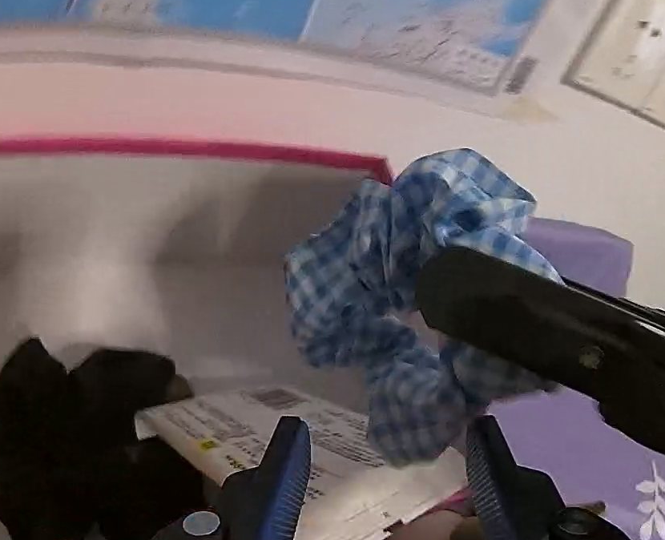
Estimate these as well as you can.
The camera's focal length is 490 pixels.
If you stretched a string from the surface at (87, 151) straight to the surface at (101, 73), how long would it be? About 4.5 cm.
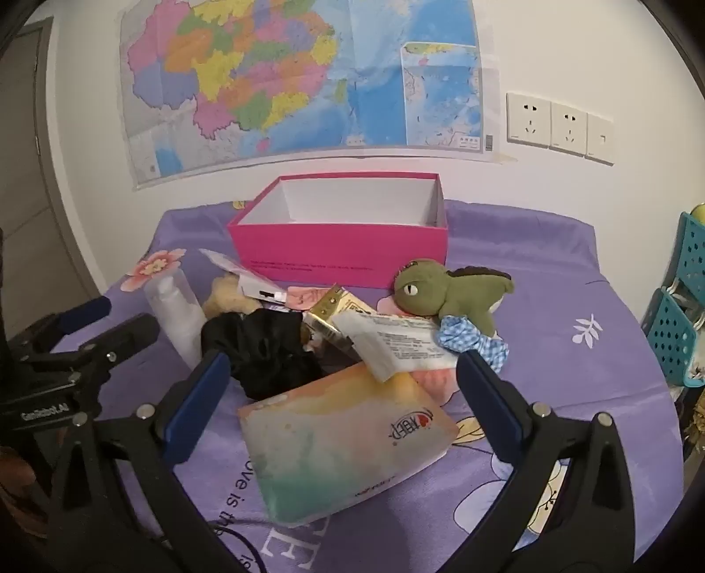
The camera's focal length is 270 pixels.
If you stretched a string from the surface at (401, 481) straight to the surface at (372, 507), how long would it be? About 3.0 cm.
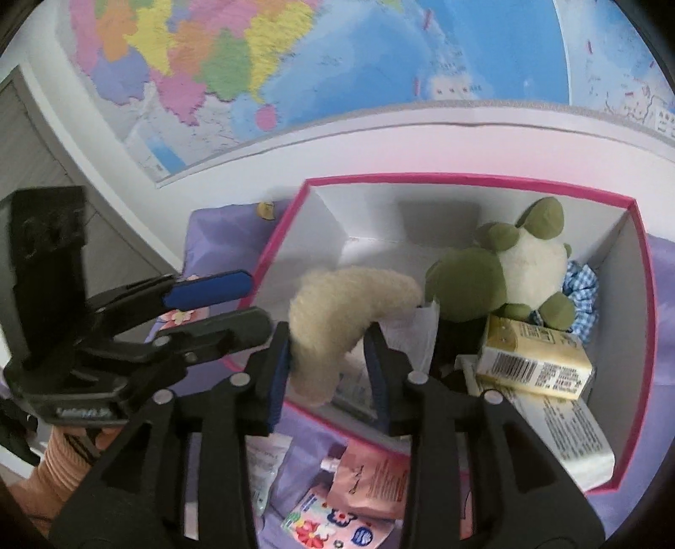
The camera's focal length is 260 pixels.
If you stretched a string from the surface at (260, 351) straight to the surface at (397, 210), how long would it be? About 17.3 cm.
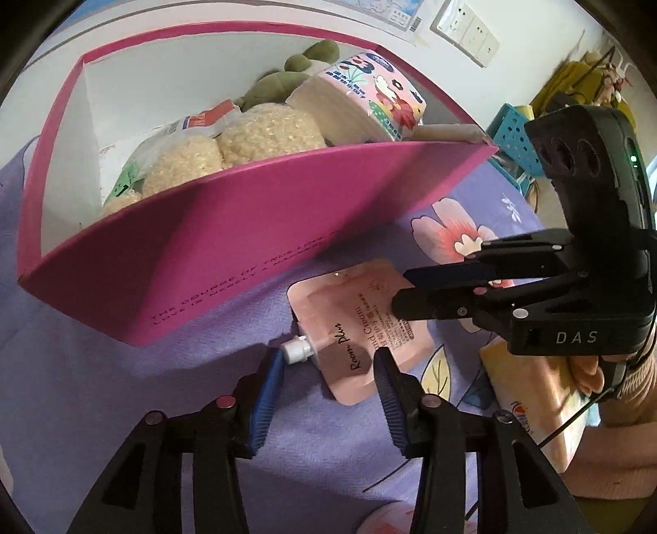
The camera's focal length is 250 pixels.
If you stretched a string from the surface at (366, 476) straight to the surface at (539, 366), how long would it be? About 12.5 cm.
